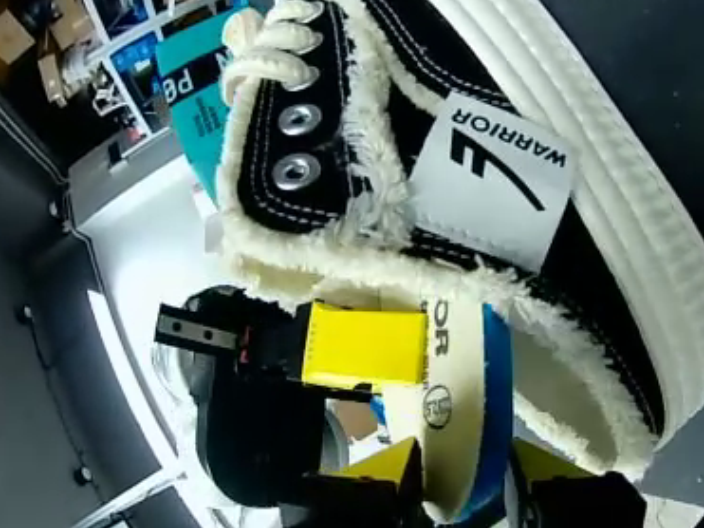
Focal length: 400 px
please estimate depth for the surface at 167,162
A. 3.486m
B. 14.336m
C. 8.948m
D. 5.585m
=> A
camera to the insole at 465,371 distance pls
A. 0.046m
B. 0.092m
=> B
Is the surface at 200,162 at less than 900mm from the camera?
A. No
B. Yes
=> B
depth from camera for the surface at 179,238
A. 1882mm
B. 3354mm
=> B
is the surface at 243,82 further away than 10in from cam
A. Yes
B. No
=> B
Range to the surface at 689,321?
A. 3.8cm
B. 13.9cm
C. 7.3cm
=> C
